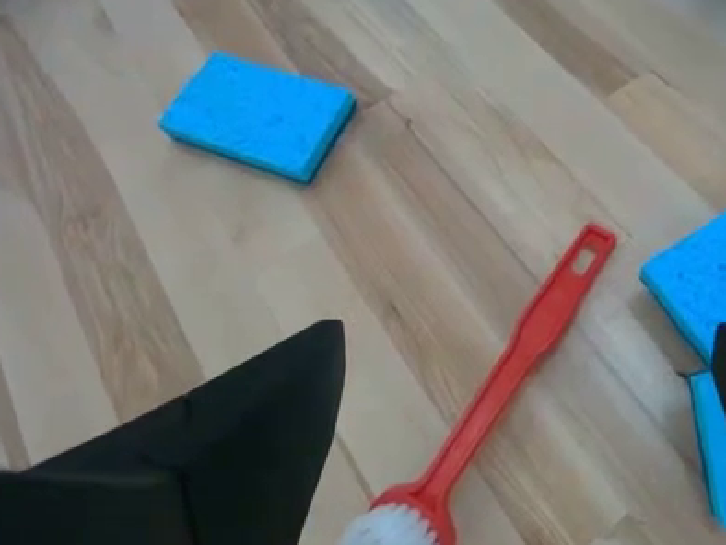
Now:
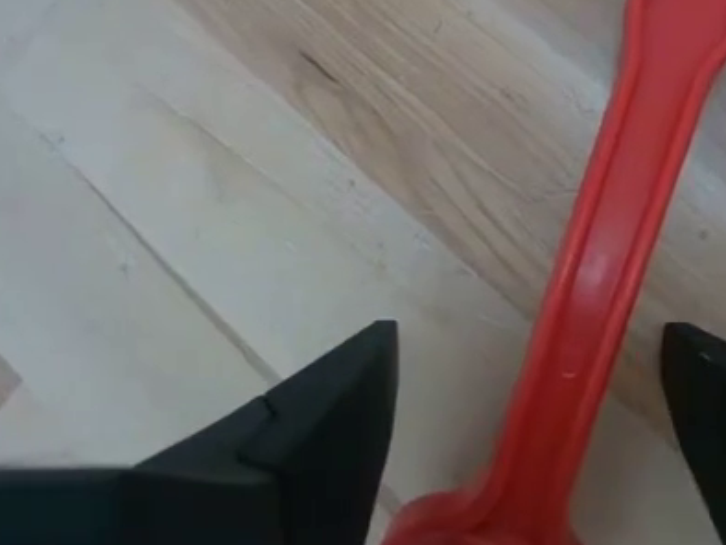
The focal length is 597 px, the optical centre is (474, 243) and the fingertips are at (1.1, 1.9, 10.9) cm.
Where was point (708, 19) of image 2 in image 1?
[538, 337]
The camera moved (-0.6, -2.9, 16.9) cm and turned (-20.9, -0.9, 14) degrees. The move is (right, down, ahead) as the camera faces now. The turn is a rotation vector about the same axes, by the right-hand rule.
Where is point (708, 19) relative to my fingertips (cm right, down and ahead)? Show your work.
Match in image 1: (538, 337)
Lens distortion: small
Without the rotation = (538, 337) rotated by (20.9, 0.9, -14) degrees = (543, 99)
Shift in x = 543 - 708 = -165 px
Pixels from centre = 543 - 474 = 69 px
Depth = (focal length * move right - pixels from centre * move ahead) / shift = (597 * (-0.6) - 69 * 16.9) / (-165) = (-358.2 - 1166.1) / (-165) = -1524.3 / (-165) = 9.2 cm
Right of the camera = (x - centre x) * depth / focal length = (708 - 474) * 9.2 / 597 = 3.6 cm
Down from the camera = (y - centre y) * depth / focal length = (19 - 243) * 9.2 / 597 = -3.5 cm
From the fingertips = (right, down, depth) - fingertips = (3.6, -3.5, 9.2) - (1.1, 1.9, 10.9) = (2.5, -5.4, -1.7) cm
Would the fingertips close on that exact spot? no
